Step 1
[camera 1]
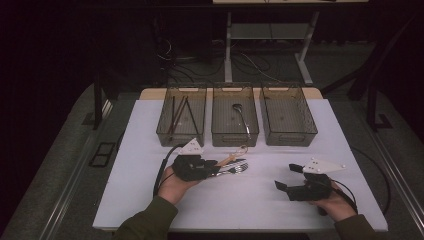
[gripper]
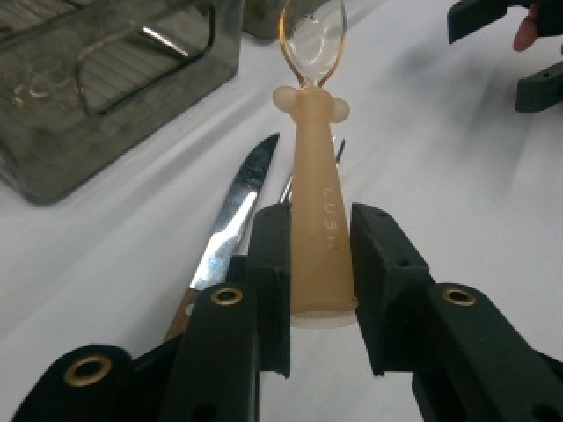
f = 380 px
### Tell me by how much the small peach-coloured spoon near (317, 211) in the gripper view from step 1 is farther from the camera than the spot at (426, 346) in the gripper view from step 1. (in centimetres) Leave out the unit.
4.2

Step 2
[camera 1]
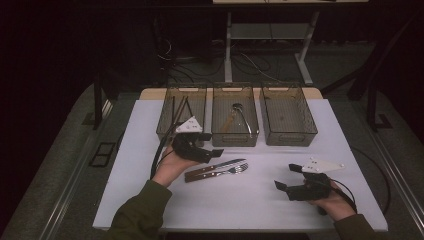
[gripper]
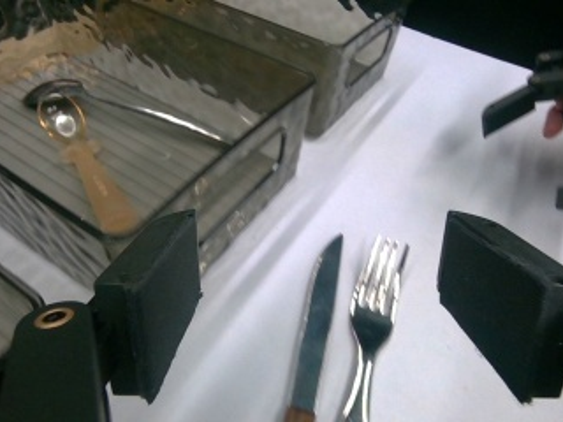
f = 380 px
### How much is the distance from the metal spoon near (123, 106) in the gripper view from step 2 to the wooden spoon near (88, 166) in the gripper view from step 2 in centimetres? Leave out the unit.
7.7

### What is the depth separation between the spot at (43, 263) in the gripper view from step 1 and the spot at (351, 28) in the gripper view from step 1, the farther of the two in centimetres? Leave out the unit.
16.1

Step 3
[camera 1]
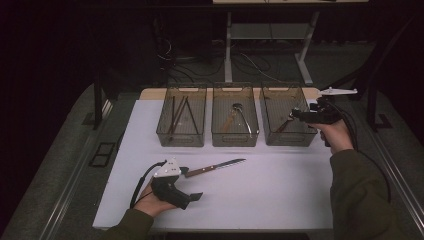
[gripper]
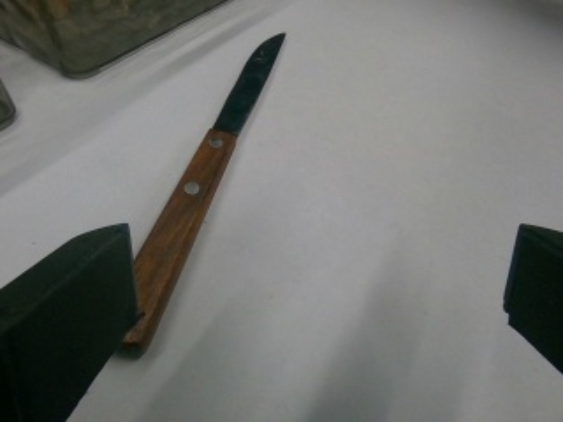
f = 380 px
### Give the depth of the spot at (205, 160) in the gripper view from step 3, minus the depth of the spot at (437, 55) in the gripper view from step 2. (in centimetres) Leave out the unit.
-28.2

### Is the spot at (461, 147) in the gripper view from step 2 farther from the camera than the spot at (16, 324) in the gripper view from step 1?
yes

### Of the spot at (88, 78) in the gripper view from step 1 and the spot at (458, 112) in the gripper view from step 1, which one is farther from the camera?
spot at (458, 112) in the gripper view from step 1

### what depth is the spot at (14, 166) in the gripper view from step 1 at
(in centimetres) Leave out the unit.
15.4

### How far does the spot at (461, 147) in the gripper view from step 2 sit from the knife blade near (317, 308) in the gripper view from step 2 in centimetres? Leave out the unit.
21.2

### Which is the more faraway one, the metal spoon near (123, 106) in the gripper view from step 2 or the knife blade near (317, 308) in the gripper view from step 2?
metal spoon

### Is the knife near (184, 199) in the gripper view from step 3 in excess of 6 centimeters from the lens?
yes

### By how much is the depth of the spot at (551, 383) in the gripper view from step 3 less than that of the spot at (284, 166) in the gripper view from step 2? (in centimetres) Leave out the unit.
11.9

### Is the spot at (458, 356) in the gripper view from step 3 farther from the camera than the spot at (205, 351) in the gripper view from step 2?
no

